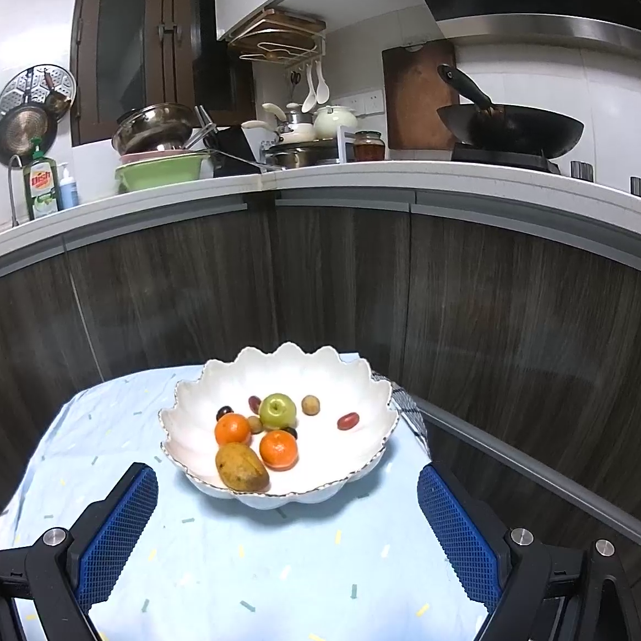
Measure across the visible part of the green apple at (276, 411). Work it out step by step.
Real size ≈ 4.8 cm
Edges: (259, 411), (296, 411)
Size in the image = 296 - 259 = 37 px
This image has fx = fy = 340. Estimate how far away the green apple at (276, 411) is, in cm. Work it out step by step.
Depth = focal length · real size / size in the image = 340 · 4.8 / 37 = 44.1 cm
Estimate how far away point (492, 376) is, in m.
0.428
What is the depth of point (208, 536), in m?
0.317
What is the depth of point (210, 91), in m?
1.032
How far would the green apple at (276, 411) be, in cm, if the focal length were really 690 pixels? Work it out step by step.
Depth = focal length · real size / size in the image = 690 · 4.8 / 37 = 89.5 cm
